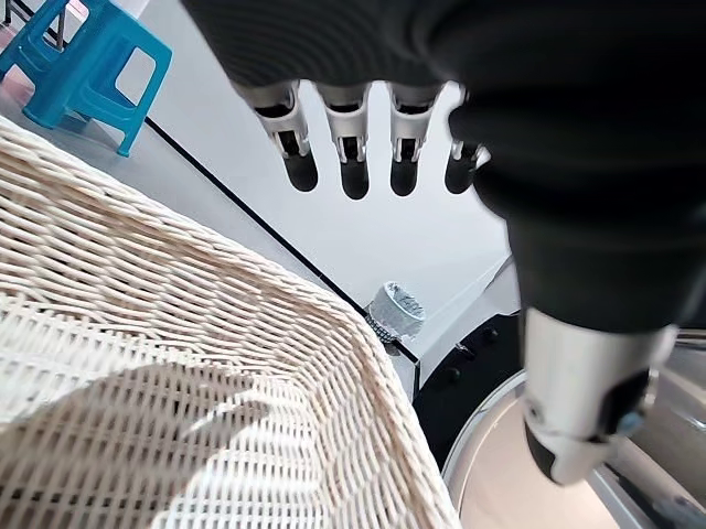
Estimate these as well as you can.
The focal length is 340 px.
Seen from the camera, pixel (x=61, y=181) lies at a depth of 6 in.
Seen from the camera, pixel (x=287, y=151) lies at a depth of 6 in.
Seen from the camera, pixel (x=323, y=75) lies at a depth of 3 in.
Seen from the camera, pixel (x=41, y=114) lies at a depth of 35 in.
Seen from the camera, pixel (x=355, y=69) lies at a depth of 3 in.
